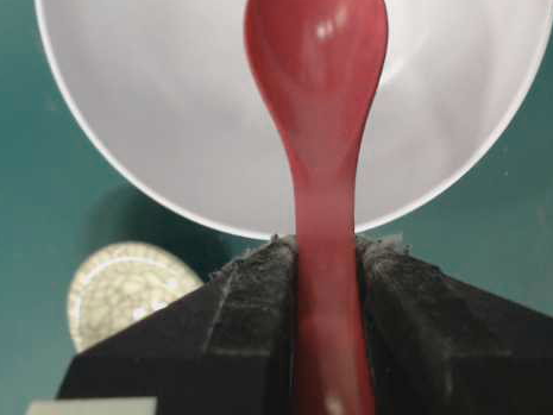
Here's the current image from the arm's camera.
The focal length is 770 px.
Depth-wise, the spot at pixel 151,109 or the spot at pixel 312,148: which comes first? The spot at pixel 312,148
Estimate how far from the lens the spot at pixel 324,404 is. I need it in metres. 0.135 meters
Give an estimate of the distance between the spot at pixel 169,32 and the spot at pixel 514,175. I need it in metres. 0.131 meters
